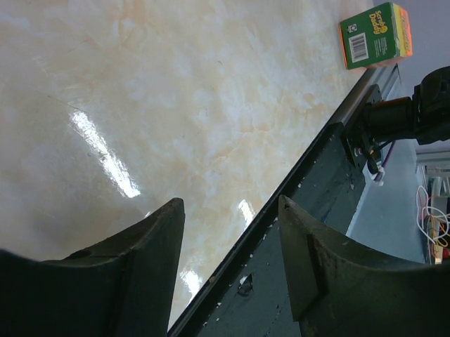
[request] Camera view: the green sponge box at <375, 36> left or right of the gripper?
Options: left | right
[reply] right
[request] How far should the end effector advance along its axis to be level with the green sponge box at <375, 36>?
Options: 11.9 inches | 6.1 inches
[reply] 11.9 inches
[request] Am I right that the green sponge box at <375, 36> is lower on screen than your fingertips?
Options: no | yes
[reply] no
